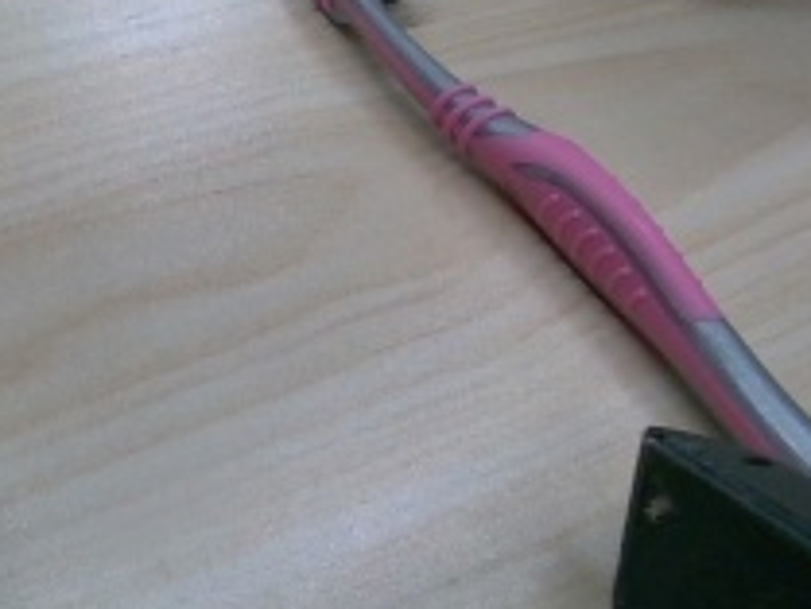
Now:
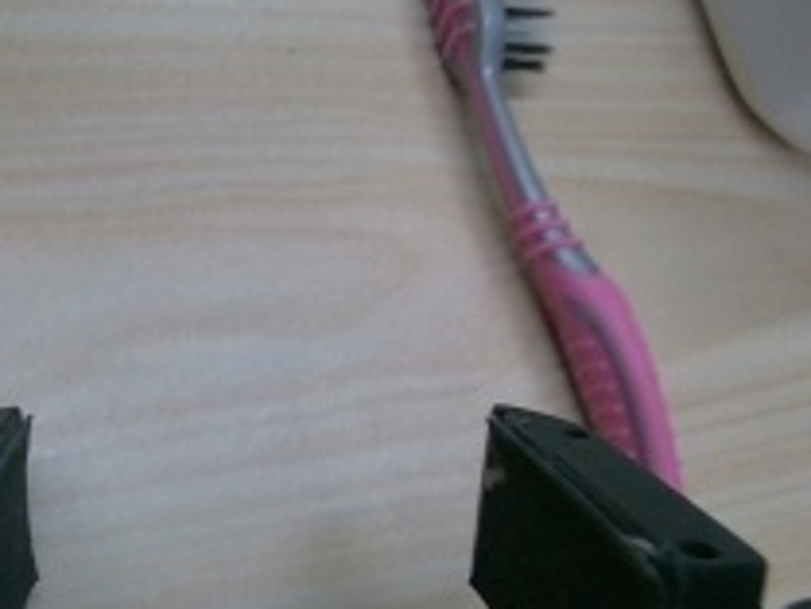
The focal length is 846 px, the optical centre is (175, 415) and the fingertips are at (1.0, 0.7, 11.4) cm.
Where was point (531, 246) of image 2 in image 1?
[461, 131]
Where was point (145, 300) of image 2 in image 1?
[79, 288]
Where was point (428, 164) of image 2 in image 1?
[338, 103]
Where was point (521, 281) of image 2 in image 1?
[470, 174]
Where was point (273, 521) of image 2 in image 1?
[263, 463]
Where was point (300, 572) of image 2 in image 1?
[303, 513]
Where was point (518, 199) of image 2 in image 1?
[432, 94]
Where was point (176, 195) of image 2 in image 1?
[89, 193]
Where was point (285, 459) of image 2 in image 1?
[262, 400]
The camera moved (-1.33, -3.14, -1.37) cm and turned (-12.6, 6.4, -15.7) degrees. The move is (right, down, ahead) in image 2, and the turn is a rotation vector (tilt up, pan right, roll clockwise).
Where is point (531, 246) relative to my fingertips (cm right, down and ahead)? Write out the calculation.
Match in image 1: (461, 131)
Lens distortion: small
With the camera's turn undone = (461, 131) rotated by (12.6, -6.4, 15.7) degrees = (476, 6)
Parallax in y = 6 - 246 = -240 px
Pixels from centre = 6 - 415 = -409 px
Depth = (focal length * move down - pixels from centre * move ahead) / parallax = (846 * (-3.14) - (-409) * (-1.37)) / (-240) = (-2656.44 - 560.33) / (-240) = -3216.77 / (-240) = 13.4 cm
Right of the camera = (x - centre x) * depth / focal length = (531 - 175) * 13.4 / 846 = 5.6 cm
Down from the camera = (y - centre y) * depth / focal length = (246 - 415) * 13.4 / 846 = -2.7 cm
From the fingertips = (right, down, depth) - fingertips = (5.6, -2.7, 13.4) - (1.0, 0.7, 11.4) = (4.6, -3.4, 2.0) cm
If I closed now, would that point be between the fingertips? no
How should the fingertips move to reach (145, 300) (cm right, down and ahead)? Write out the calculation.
Match in image 1: (79, 288)
Lens distortion: small
With the camera's turn undone = (79, 288) rotated by (12.6, -6.4, 15.7) degrees = (41, 49)
Parallax in y = 49 - 300 = -251 px
Pixels from centre = 49 - 415 = -366 px
Depth = (focal length * move down - pixels from centre * move ahead) / parallax = (846 * (-3.14) - (-366) * (-1.37)) / (-251) = (-2656.44 - 501.42) / (-251) = -3157.86 / (-251) = 12.6 cm
Right of the camera = (x - centre x) * depth / focal length = (145 - 175) * 12.6 / 846 = -0.4 cm
Down from the camera = (y - centre y) * depth / focal length = (300 - 415) * 12.6 / 846 = -1.7 cm
From the fingertips = (right, down, depth) - fingertips = (-0.4, -1.7, 12.6) - (1.0, 0.7, 11.4) = (-1.4, -2.4, 1.2) cm
If I closed now, would that point be between the fingertips? no
